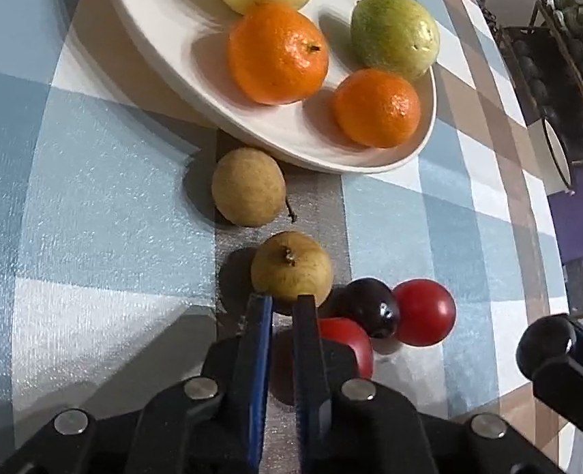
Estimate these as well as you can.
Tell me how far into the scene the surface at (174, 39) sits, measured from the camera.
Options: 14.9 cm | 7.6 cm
14.9 cm
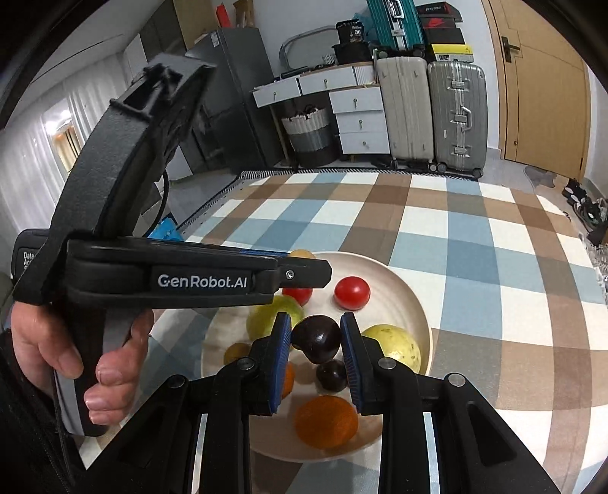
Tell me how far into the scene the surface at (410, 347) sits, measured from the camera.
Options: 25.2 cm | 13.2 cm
13.2 cm
